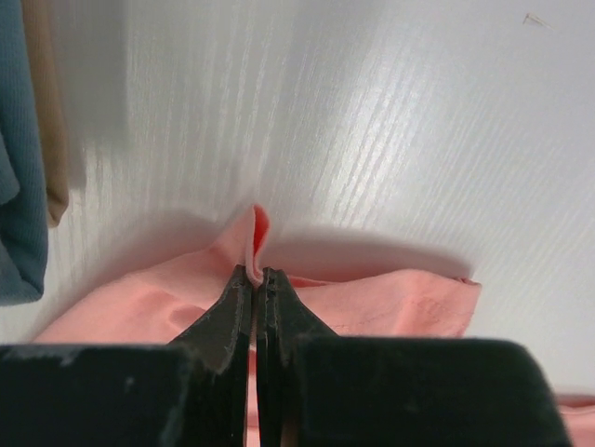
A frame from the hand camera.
the pink cloth seen at [153, 299] distance to camera (centimeters)	16.4
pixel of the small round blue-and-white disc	not in the image
